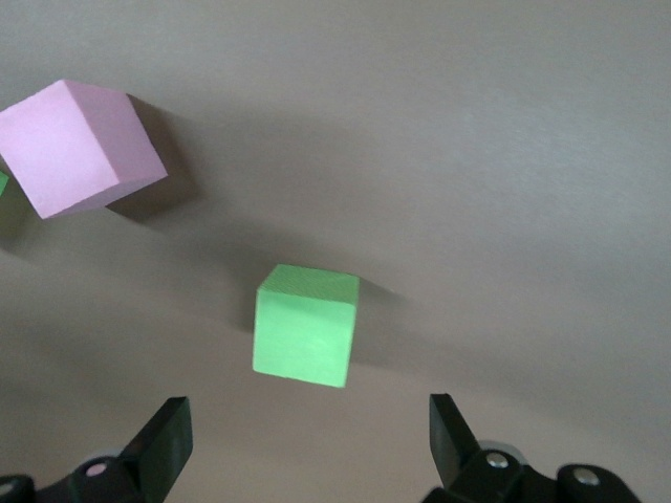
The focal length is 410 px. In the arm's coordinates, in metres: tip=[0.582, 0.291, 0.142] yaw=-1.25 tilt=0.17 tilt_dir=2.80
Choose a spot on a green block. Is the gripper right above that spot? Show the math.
Green block: pixel (303, 325)
Where the gripper would land: (333, 316)
Offset right in the picture ≈ -0.019 m
Offset up in the picture ≈ -0.006 m
Picture right, in the arm's axes = (cos(yaw), sin(yaw)) = (cos(-1.25), sin(-1.25)) = (0.315, -0.949)
Picture up, in the arm's axes = (-sin(yaw), cos(yaw)) = (0.949, 0.315)
Move = offset right · picture right + offset up · picture up = -0.019 · (0.315, -0.949) + (-0.006) · (0.949, 0.315) = (-0.012, 0.016) m
Target = tip + move = (0.582, 0.291) + (-0.012, 0.016) = (0.570, 0.307) m
Distance to move = √((-0.012)² + 0.016²) = 0.02000 m
Lined up (within 0.02 m)? 0.02000 ≥ 0.02, so no
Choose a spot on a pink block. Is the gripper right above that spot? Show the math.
Pink block: pixel (80, 148)
Where the gripper would land: (333, 316)
Offset right in the picture ≈ -0.147 m
Offset up in the picture ≈ 0.100 m
Picture right, in the arm's axes = (cos(yaw), sin(yaw)) = (cos(-1.25), sin(-1.25)) = (0.315, -0.949)
Picture up, in the arm's axes = (-sin(yaw), cos(yaw)) = (0.949, 0.315)
Move = offset right · picture right + offset up · picture up = -0.147 · (0.315, -0.949) + 0.100 · (0.949, 0.315) = (0.049, 0.171) m
Target = tip + move = (0.582, 0.291) + (0.049, 0.171) = (0.631, 0.462) m
Distance to move = √(0.049² + 0.171²) = 0.178 m
Lined up (within 0.02 m)? 0.178 ≥ 0.02, so no
